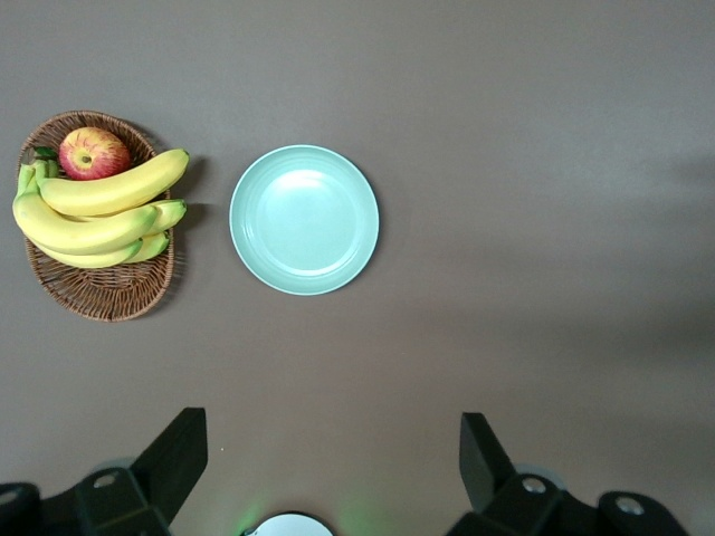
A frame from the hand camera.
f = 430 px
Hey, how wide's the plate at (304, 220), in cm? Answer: 19.8 cm
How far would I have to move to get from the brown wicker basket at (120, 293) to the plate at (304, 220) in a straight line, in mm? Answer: 289 mm
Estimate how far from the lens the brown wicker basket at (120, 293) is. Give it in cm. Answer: 61.9 cm
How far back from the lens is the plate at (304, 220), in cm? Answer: 59.3 cm
